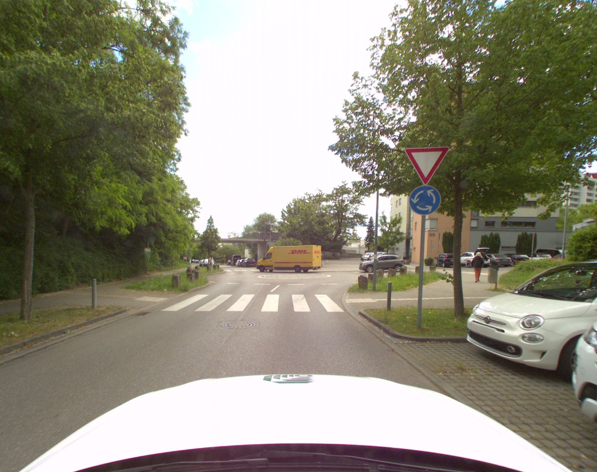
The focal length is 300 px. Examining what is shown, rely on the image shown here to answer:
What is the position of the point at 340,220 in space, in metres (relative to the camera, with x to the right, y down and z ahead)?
(9.67, -3.54, 72.13)

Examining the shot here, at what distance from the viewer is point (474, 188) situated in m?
7.90

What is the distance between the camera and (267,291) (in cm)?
1362

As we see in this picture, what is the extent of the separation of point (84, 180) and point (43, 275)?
6.61 meters

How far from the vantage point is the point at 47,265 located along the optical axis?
1043cm

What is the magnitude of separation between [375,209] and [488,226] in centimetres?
3607

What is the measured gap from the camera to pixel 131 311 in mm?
8129

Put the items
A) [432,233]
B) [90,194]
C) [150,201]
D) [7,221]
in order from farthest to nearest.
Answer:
[432,233], [150,201], [7,221], [90,194]

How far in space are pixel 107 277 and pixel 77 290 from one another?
313 centimetres

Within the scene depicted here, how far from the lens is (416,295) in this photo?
1192 centimetres

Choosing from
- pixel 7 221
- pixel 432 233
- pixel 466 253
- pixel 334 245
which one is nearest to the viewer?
pixel 7 221

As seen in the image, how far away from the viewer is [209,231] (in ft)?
133

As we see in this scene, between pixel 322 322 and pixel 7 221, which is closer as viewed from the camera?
pixel 322 322

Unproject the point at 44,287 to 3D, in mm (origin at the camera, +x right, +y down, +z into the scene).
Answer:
(-8952, 1776, 10124)

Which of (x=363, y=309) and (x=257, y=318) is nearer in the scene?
(x=257, y=318)

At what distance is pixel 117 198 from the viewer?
26.5ft

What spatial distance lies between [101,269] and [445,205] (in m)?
15.0

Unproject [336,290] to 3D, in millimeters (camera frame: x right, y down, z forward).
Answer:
(1816, 2574, 14413)

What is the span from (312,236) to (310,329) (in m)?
33.6

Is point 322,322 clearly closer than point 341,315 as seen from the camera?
Yes

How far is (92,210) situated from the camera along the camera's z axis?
27.1ft

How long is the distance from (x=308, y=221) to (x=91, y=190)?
104 feet

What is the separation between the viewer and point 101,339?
5.47 meters
